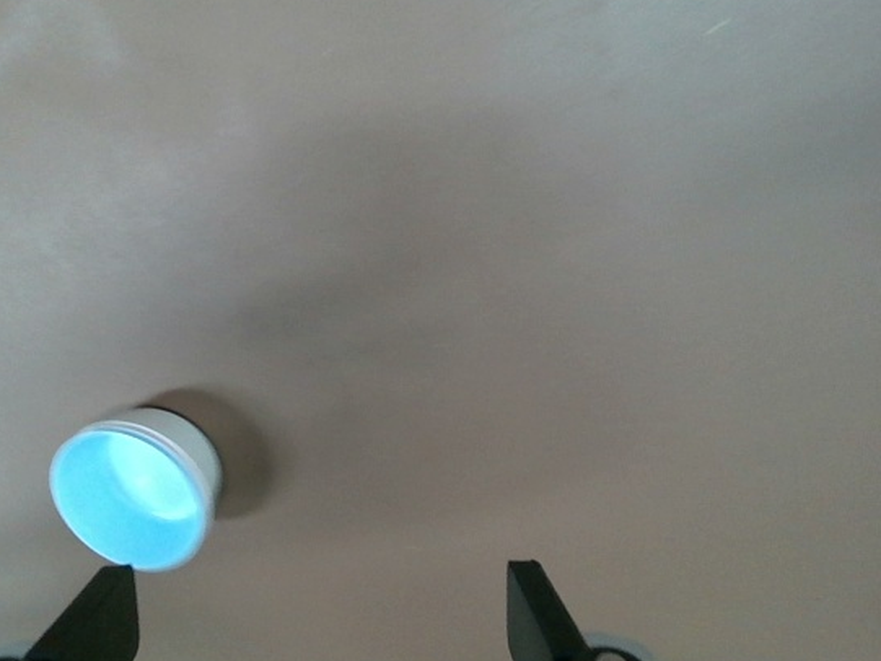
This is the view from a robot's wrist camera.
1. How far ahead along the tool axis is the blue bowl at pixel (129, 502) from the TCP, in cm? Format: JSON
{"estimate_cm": 33.5}
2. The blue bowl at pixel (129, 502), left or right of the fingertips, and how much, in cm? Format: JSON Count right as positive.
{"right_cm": -17.6}
